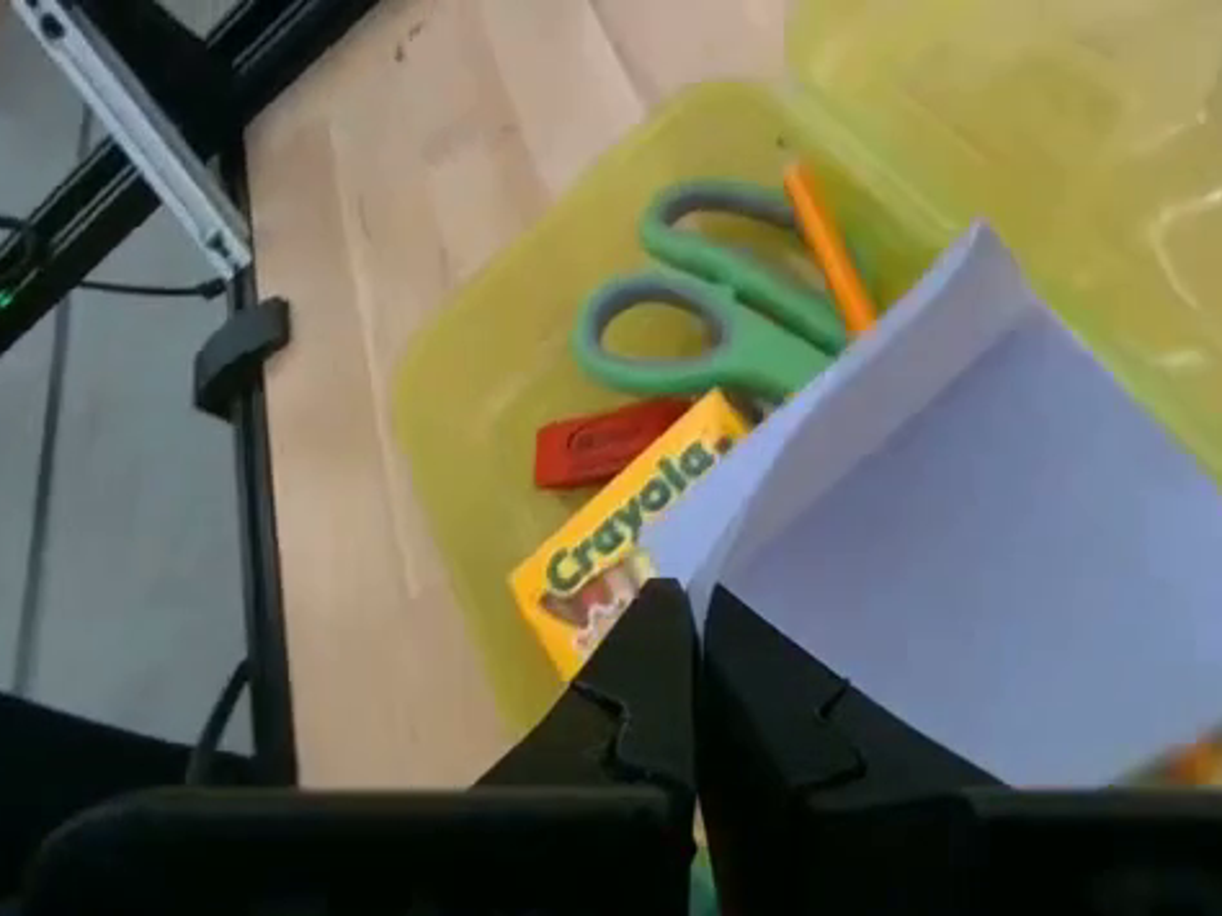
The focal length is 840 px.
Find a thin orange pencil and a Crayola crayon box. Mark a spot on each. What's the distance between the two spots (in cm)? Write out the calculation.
Thin orange pencil: pixel (821, 233), depth ~ 20.0 cm
Crayola crayon box: pixel (576, 584), depth ~ 19.8 cm
Gap in the image plane ~ 10.2 cm
Depth gap = 20.0 - 19.8 = 0.2 cm
Distance = sqrt(gap in the image plane**2 + depth gap**2) = sqrt(10.2**2 + 0.2**2) = 10.2 cm
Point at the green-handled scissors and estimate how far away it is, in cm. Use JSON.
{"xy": [769, 318], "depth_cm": 21.4}
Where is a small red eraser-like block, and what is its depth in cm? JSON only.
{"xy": [594, 447], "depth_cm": 23.5}
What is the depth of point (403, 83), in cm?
38.1
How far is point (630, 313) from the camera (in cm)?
24.8
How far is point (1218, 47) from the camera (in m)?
0.193
